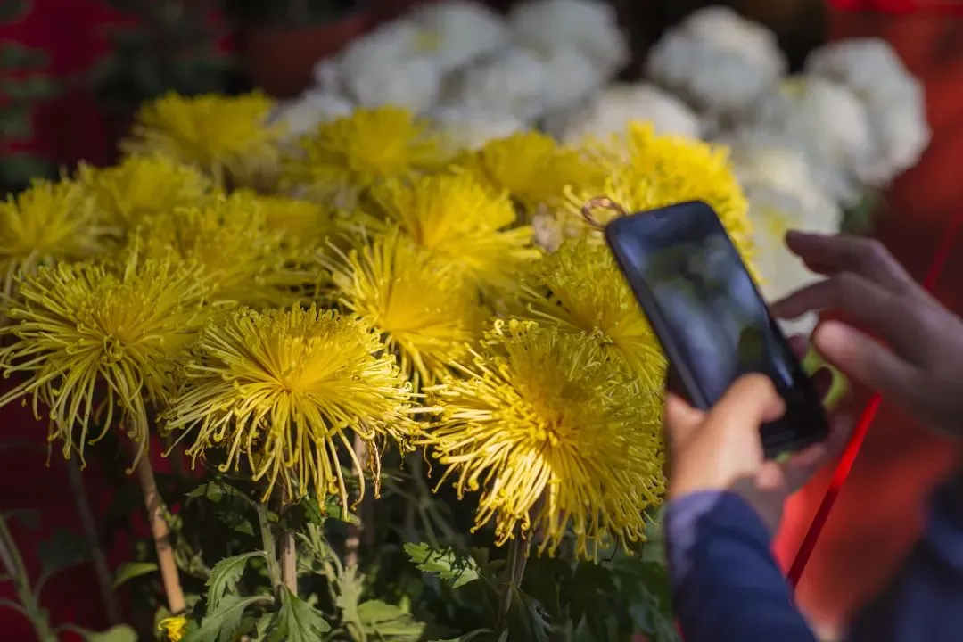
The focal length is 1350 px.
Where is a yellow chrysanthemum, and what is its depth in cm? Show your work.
Position in the image: (292, 397)
Edges: (185, 387), (407, 408)
Size in pixels = sqrt((407 - 185)**2 + (408 - 387)**2) = 223 px
Actual size ~ 11.0 cm
Depth = focal length * actual size / size in pixels = 1350 * 11.0 / 223 = 66.6 cm
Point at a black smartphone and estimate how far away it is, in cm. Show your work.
Position in the image: (712, 316)
Edges: (637, 215), (805, 446)
Size in pixels = sqrt((805 - 637)**2 + (446 - 215)**2) = 286 px
Actual size ~ 14.0 cm
Depth = focal length * actual size / size in pixels = 1350 * 14.0 / 286 = 66.1 cm
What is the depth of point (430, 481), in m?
0.792
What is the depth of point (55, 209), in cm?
81.2
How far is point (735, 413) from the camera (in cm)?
61.8
